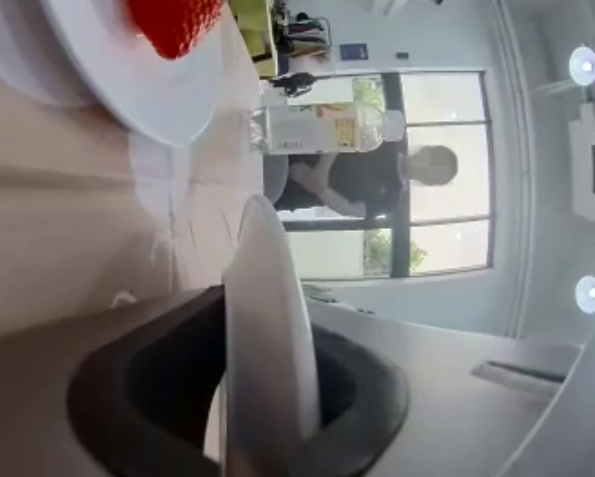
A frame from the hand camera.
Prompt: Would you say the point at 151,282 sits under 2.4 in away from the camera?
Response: No

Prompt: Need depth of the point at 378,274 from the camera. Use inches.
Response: Roughly 165.4 in.

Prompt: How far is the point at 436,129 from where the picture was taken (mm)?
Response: The point at 436,129 sits about 3997 mm away.

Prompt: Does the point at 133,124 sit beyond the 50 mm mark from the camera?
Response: Yes

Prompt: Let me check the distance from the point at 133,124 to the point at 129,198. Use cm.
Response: Close to 2.8 cm.

